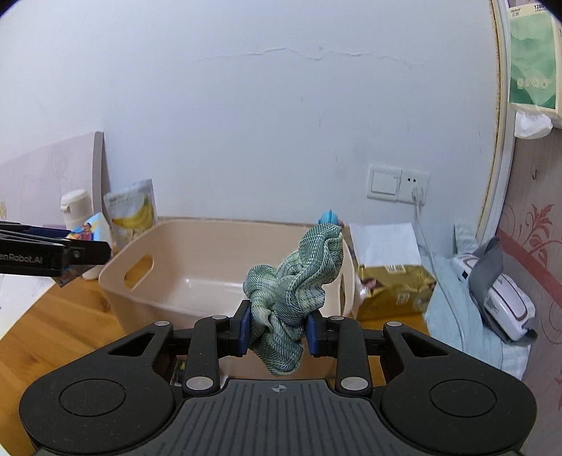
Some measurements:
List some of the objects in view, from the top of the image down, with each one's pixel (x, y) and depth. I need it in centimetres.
white wall socket: [410, 179], 59.9 cm
white plastic bottle: [76, 207], 36.3 cm
clear banana snack bag: [131, 211], 49.9 cm
blue toy: [329, 216], 57.9 cm
white paper sheet: [374, 245], 40.4 cm
beige plastic basket: [199, 269], 43.3 cm
light blue cloth: [481, 343], 34.9 cm

